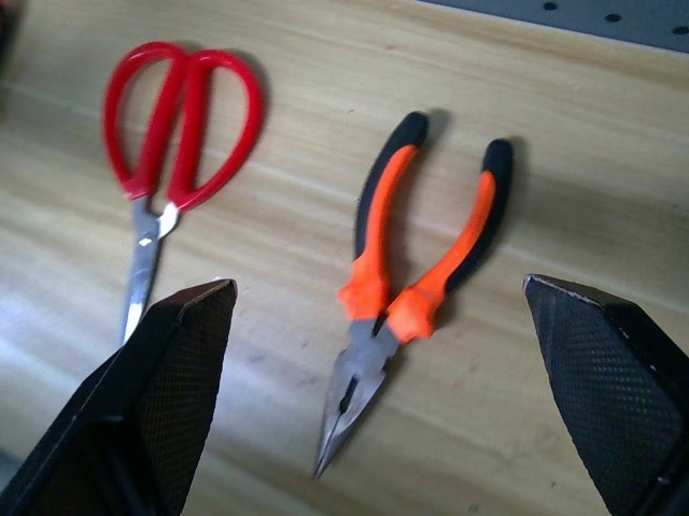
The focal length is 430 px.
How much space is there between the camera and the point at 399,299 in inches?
7.04

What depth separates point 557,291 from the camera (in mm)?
87

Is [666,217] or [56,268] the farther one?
[56,268]

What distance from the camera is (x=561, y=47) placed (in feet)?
0.603

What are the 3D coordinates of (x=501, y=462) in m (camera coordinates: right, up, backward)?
(0.067, -0.085, -0.175)

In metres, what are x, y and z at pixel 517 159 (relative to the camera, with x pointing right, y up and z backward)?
(0.077, 0.043, -0.184)

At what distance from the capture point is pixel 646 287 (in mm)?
168

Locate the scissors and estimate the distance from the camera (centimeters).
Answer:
[173, 128], 22.6 centimeters

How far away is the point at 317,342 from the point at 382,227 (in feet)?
0.202

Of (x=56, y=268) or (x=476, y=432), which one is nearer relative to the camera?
(x=476, y=432)

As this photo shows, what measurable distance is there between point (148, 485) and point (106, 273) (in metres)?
0.196

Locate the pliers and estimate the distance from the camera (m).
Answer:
(415,309), 0.176 m

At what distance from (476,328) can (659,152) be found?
0.339ft

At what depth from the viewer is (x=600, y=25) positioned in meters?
0.178

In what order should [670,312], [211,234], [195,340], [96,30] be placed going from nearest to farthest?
[195,340] < [670,312] < [211,234] < [96,30]

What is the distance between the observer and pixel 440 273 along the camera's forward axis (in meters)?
0.177

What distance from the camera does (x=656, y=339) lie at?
2.61 inches

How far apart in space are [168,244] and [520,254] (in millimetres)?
172

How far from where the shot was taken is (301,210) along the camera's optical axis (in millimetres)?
206
